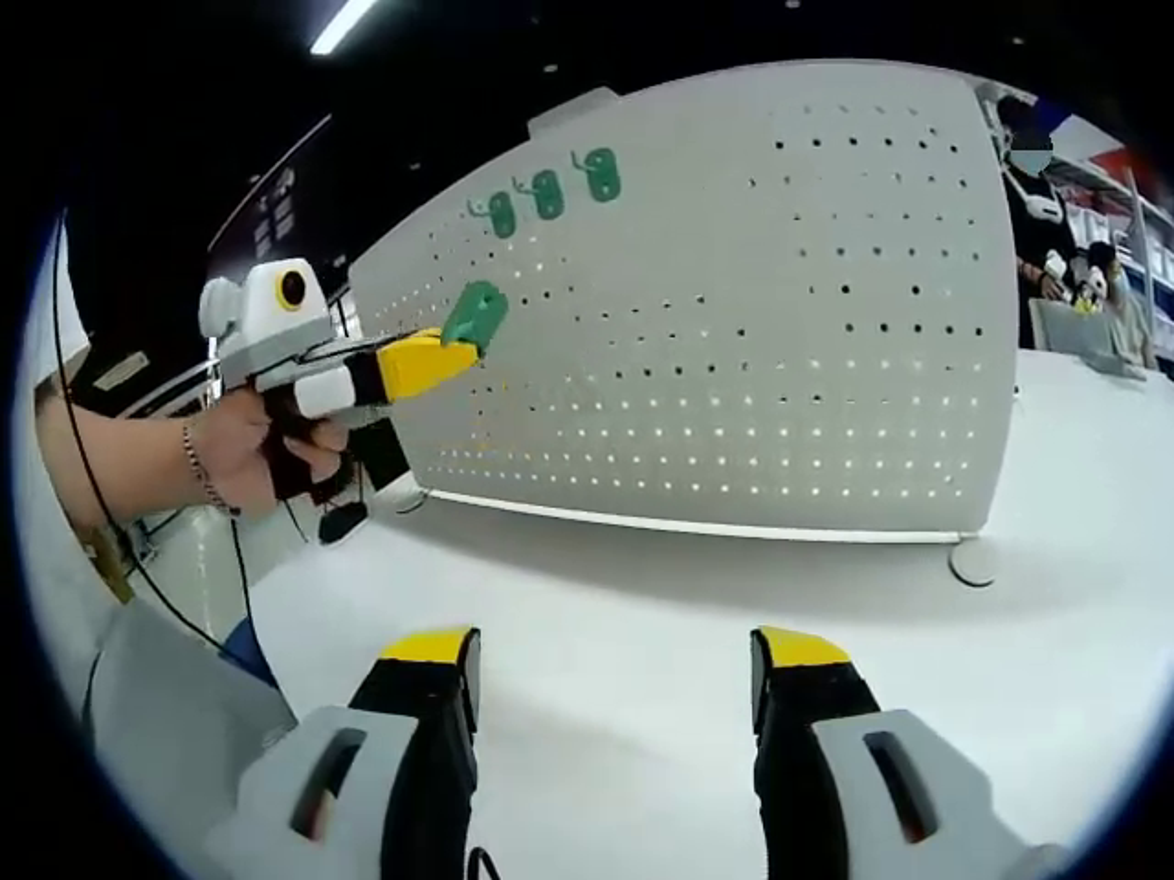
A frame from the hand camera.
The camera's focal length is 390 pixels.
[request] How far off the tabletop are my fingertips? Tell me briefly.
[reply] The tips are 12.3 cm up.
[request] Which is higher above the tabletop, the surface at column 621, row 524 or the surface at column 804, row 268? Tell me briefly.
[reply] The surface at column 804, row 268 is higher.
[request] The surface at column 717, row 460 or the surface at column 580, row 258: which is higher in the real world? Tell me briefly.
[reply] The surface at column 580, row 258 is higher.
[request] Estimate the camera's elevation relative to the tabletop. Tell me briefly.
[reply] It's 22.5 cm up.
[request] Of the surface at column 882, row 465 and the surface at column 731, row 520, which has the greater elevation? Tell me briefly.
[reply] The surface at column 882, row 465 is higher.
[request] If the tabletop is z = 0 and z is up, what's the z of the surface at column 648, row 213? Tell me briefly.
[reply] It's 27.7 cm up.
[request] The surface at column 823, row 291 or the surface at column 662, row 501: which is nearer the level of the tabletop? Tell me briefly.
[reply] It's the surface at column 662, row 501.
